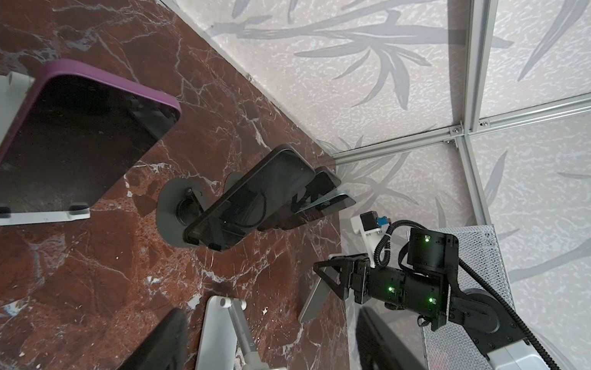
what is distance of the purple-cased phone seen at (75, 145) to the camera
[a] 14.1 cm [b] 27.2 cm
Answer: [a] 14.1 cm
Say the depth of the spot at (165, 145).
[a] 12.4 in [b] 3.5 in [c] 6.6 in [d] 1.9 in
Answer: [a] 12.4 in
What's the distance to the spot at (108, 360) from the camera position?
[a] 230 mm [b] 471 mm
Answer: [a] 230 mm
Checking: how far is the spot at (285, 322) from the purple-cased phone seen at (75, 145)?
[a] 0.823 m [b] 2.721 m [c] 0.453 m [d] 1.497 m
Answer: [c] 0.453 m
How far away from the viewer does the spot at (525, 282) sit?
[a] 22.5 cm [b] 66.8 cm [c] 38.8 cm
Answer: [b] 66.8 cm
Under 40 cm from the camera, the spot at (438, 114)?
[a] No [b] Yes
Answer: [a] No
